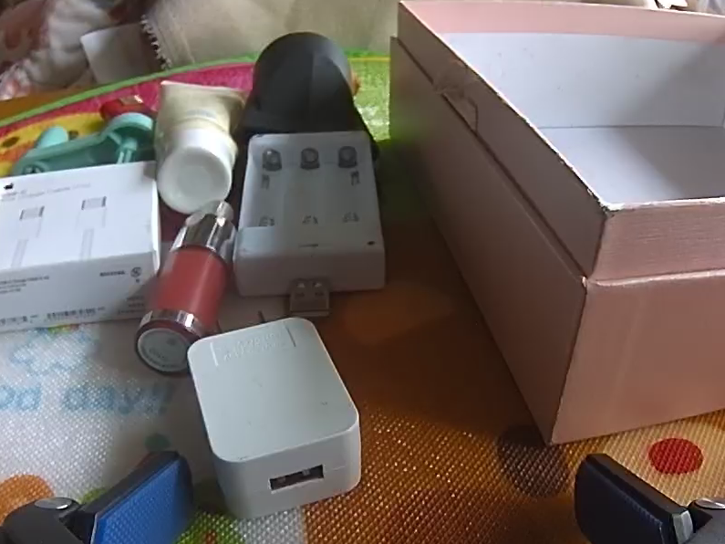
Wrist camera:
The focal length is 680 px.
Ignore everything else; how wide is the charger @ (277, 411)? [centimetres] About 3.3 cm
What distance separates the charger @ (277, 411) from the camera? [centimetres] About 15.0 cm
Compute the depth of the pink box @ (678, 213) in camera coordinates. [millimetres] About 132 mm
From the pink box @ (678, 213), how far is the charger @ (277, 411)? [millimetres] About 97 mm
